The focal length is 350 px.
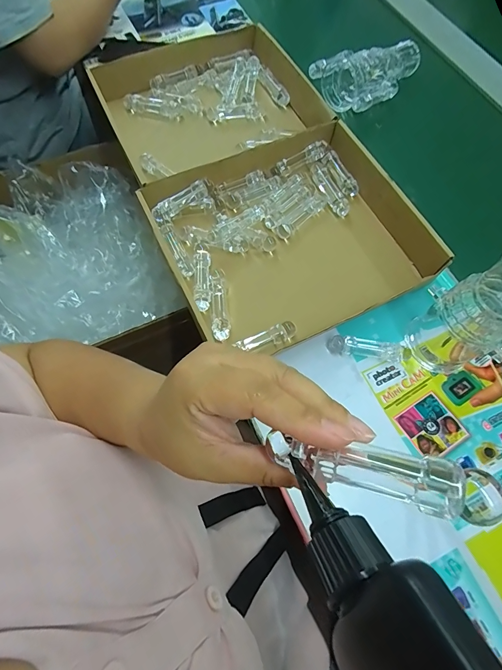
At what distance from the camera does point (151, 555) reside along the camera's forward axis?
226 mm

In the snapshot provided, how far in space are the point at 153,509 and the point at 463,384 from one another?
0.376 m

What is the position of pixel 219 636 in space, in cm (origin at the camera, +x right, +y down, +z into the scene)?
(-2.0, 19.0, 22.0)

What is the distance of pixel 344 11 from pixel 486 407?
98.2 centimetres

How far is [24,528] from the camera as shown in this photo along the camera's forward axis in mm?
185

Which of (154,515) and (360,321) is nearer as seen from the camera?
(154,515)

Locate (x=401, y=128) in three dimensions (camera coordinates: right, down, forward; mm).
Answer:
(277, -379, 642)

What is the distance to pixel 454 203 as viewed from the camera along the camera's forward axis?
22.71 inches

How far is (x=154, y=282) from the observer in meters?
0.660

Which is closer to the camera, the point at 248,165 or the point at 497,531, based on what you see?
the point at 497,531

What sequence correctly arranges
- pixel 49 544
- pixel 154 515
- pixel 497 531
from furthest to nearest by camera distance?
1. pixel 497 531
2. pixel 154 515
3. pixel 49 544

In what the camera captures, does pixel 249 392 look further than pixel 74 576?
No

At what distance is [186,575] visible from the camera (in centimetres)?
23.4

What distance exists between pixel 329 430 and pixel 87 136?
0.922 metres

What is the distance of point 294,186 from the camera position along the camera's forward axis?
0.505 metres

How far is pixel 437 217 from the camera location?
567mm

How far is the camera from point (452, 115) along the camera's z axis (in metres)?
0.608

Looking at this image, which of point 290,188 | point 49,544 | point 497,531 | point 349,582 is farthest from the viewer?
point 290,188

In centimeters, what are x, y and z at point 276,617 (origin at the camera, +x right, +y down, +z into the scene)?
(2.7, 29.5, 36.5)

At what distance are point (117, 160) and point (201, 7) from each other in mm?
360

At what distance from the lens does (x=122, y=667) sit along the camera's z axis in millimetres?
179

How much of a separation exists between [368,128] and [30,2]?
58.7 cm

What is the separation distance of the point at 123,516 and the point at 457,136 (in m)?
0.736
